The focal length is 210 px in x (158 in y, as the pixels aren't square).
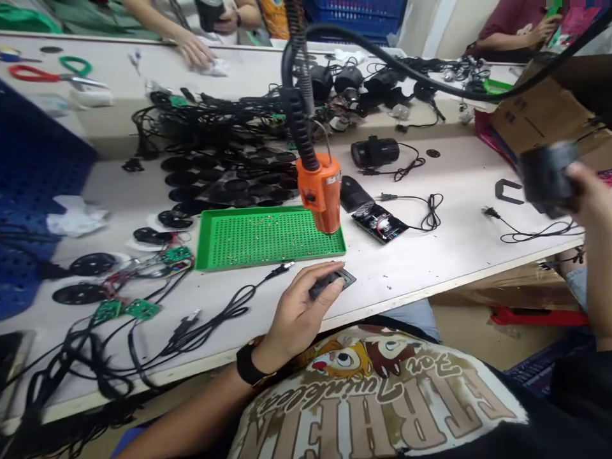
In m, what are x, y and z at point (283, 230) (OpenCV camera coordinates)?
(-0.039, 0.002, 0.458)

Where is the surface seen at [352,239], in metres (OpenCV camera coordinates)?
(0.097, 0.029, 0.432)

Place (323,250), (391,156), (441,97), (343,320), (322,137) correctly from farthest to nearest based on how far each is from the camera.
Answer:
1. (441,97)
2. (322,137)
3. (391,156)
4. (323,250)
5. (343,320)

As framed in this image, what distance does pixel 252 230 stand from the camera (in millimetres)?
471

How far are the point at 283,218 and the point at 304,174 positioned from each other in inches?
12.25

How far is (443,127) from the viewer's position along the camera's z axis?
1.970 feet

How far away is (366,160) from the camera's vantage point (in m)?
0.47

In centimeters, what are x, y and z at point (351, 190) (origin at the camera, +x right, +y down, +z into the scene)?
(9.9, -11.5, 45.5)

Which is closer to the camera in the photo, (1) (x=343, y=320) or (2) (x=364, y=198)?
(1) (x=343, y=320)

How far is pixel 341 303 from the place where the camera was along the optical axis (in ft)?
1.22

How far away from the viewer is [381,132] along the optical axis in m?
0.61

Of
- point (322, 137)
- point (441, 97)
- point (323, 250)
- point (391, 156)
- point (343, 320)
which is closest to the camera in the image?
point (343, 320)

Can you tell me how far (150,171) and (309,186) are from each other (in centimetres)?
51.6

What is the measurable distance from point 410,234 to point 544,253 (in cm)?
35.5

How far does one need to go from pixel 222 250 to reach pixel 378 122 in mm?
642

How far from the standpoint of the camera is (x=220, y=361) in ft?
1.20

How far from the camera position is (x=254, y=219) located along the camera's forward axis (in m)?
0.48

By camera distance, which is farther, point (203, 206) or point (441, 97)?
point (441, 97)

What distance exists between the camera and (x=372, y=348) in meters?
0.22

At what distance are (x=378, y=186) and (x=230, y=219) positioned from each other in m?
0.34

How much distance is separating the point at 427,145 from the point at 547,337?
1.42 meters

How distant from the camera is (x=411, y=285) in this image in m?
0.36

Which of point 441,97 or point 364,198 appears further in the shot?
point 441,97
